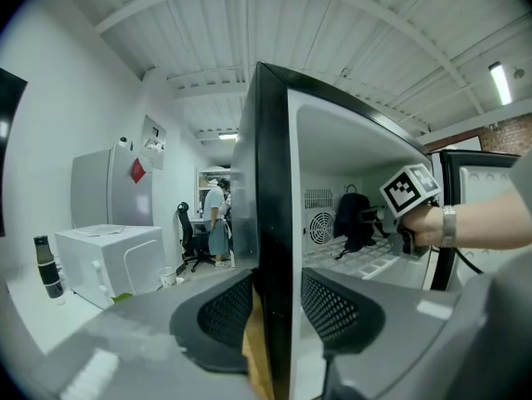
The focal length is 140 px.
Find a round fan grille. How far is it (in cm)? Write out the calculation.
Position in the image: (322, 223)
Edges: (321, 212), (321, 244)
Span in pixels = 244 - 212 = 32 px
Actual span ≈ 8.0 cm
Distance = focal length × actual span / span in pixels = 140 × 8.0 / 32 = 35.0 cm
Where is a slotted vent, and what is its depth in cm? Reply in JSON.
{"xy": [317, 198], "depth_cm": 34.4}
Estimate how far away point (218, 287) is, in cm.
6.7
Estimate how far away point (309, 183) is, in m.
0.337
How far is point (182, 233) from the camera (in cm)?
236.9
